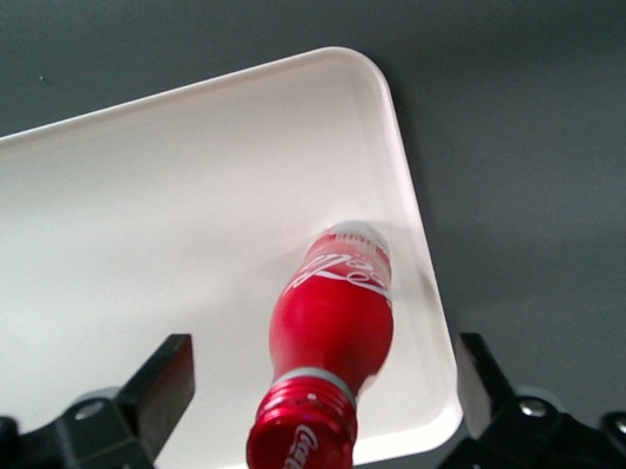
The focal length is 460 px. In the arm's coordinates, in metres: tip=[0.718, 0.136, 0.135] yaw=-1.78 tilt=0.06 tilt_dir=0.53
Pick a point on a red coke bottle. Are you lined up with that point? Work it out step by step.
Red coke bottle: at (330, 358)
Going straight down, the gripper lands at: (320, 342)
Gap right in the image ~ 0.004 m
Gap up in the image ~ 0.000 m
Image right, in the arm's axes = (cos(yaw), sin(yaw)) = (cos(-1.78), sin(-1.78)) = (-0.208, -0.978)
Image up, in the arm's axes = (-sin(yaw), cos(yaw)) = (0.978, -0.208)
Move = gap right * image right + gap up * image up = 0.004 * (-0.208, -0.978) + 0.000 * (0.978, -0.208) = (-0.001, -0.004) m
Target = tip + move = (0.718, 0.136) + (-0.001, -0.004) = (0.717, 0.132) m
Length of the move = sqrt((-0.001)**2 + (-0.004)**2) = 0.004 m
Lined up (within 0.02 m)? 0.004 < 0.02, so yes
